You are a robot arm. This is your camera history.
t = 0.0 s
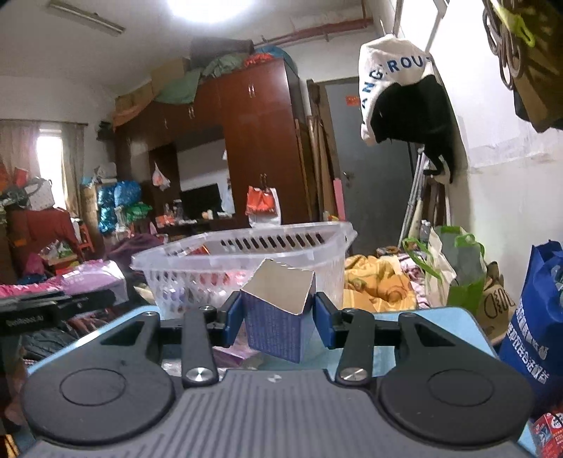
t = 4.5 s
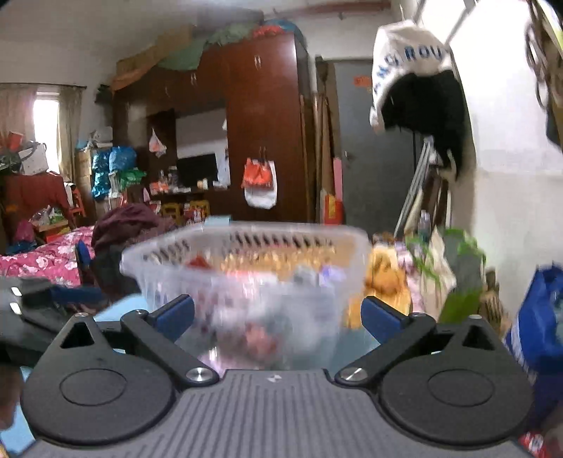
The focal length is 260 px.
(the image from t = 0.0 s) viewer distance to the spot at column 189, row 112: 2.67 meters.
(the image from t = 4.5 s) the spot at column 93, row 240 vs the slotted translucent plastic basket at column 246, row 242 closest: The slotted translucent plastic basket at column 246, row 242.
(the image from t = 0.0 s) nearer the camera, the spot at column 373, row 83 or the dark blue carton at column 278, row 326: The dark blue carton at column 278, row 326.
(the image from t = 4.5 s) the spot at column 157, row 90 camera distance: 2.60 meters.
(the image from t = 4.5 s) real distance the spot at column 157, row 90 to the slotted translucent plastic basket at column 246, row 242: 3.16 meters.
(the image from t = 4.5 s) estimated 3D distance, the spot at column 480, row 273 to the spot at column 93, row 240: 1.80 meters.
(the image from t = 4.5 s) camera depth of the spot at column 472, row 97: 0.80 meters.
